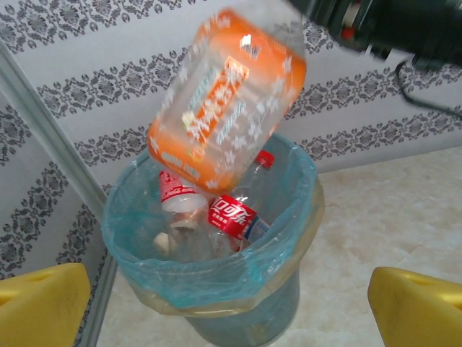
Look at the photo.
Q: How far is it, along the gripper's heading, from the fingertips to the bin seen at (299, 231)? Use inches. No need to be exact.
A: About 7 in.
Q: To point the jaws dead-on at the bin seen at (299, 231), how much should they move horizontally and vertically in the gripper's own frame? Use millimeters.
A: 76 mm to the right, 116 mm down.
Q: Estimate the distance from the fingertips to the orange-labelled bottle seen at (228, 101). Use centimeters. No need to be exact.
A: About 16 cm.
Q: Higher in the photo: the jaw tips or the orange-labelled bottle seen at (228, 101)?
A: The orange-labelled bottle seen at (228, 101).
